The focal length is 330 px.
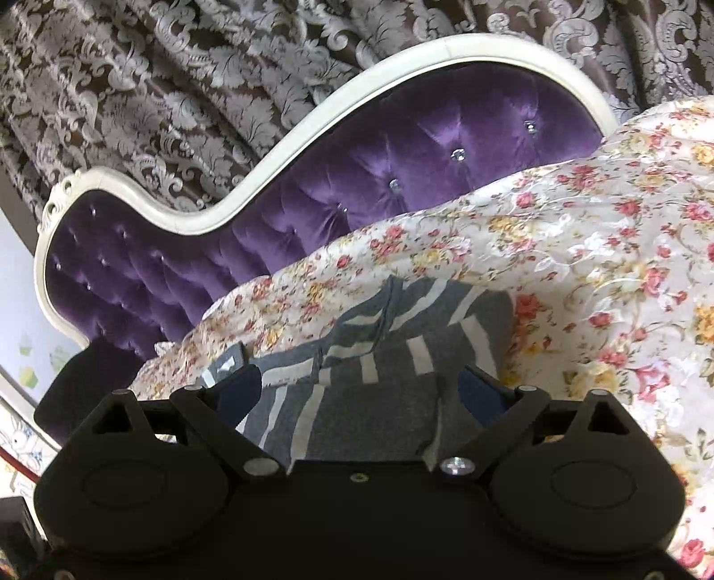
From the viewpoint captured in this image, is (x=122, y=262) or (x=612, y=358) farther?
(x=122, y=262)

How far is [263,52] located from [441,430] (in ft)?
1.597

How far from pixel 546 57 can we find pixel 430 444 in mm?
430

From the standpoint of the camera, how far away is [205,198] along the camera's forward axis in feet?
1.976

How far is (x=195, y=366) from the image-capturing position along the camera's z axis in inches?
18.28

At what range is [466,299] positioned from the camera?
9.59 inches

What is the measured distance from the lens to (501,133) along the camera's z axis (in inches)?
13.24

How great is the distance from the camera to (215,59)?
375 mm

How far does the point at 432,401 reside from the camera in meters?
0.180

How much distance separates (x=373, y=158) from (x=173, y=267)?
0.498 meters

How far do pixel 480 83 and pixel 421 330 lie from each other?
0.980 ft

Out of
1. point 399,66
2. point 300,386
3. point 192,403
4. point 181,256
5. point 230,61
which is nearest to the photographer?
point 192,403

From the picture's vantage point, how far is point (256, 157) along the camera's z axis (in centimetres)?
51.9

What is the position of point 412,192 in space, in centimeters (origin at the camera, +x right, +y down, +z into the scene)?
(6.5, -12.9, 40.9)

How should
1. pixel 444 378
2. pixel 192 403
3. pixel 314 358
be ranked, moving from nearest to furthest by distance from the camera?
pixel 192 403 → pixel 444 378 → pixel 314 358

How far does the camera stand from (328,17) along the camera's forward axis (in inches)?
12.89

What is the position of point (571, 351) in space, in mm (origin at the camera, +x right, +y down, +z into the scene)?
(125, 35, 168)

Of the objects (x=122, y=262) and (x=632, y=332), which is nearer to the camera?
(x=632, y=332)

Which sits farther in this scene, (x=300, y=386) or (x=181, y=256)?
(x=181, y=256)

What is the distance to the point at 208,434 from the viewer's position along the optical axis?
0.065 m

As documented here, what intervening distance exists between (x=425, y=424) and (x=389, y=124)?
346mm

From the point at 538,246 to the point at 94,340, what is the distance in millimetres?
949

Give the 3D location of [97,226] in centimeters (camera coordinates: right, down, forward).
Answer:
(-63.1, -15.8, 60.2)
